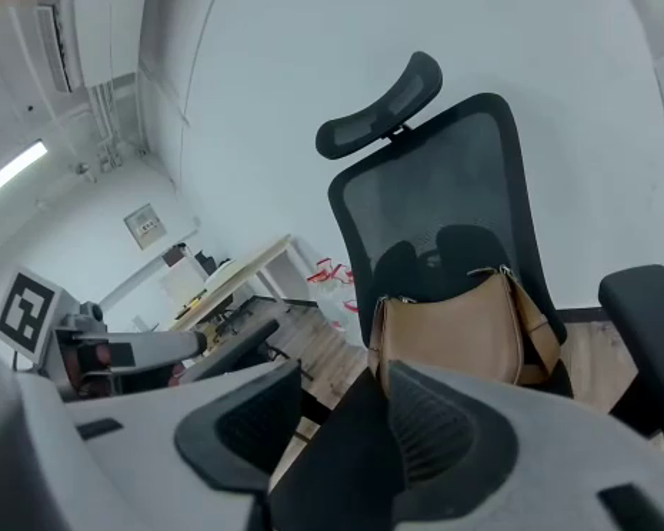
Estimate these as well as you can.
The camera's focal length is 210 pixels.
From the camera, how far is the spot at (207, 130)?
It's roughly 132.5 cm from the lens.

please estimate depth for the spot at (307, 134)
Estimated at 85.6 cm.

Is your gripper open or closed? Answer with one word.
Open

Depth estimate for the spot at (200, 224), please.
Maybe 297.1 cm.

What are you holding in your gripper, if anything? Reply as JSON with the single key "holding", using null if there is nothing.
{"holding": null}

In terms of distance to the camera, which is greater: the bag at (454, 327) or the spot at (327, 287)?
The spot at (327, 287) lies farther out.

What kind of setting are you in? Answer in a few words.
An indoor office-like room

